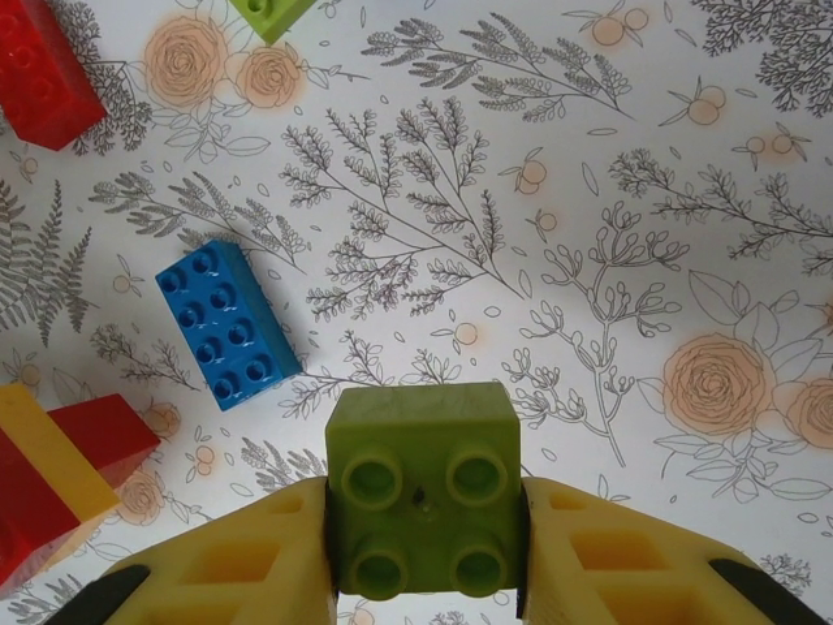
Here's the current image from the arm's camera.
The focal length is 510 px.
To be horizontally centred in the photo, the small green brick at column 270, row 18 would need to move right.
from the camera's view, the green square brick at column 423, row 458 is, relative to the small green brick at column 270, row 18, on the right.
Carrying the green square brick at column 423, row 458 to the blue brick at column 229, row 326 means a horizontal move to the left in the frame.
Compared with the small green brick at column 270, row 18, the green square brick at column 423, row 458 is, in distance from the camera, closer.
Along the image's vertical axis, the small green brick at column 270, row 18 is displaced from the blue brick at column 229, row 326 in this direction: up.
